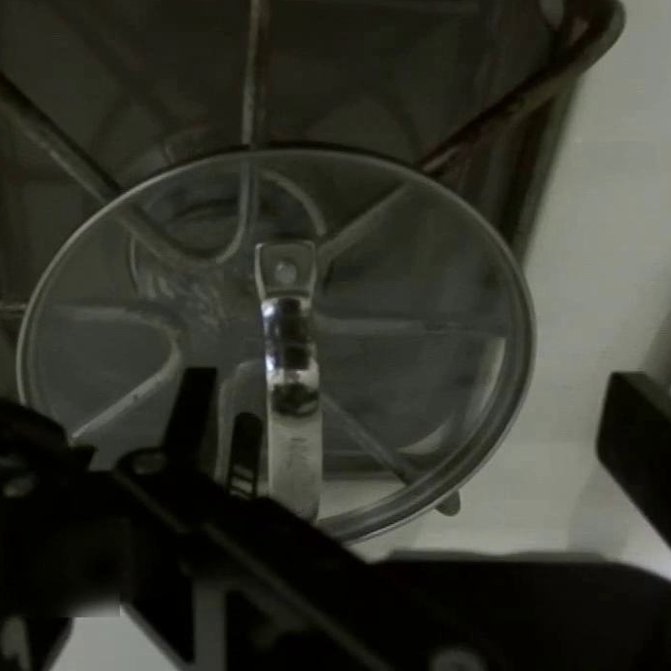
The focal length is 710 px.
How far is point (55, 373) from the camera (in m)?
0.237
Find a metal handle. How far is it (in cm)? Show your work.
Location: (285, 270)
Edges: (265, 381), (318, 380)
Apparent size = sqrt((318 - 265)**2 + (381 - 380)**2) = 53 px
Real size ~ 1.4 cm
Depth = focal length * real size / apparent size = 710 * 1.4 / 53 = 18.8 cm
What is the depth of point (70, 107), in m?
0.237
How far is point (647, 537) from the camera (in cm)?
36.7
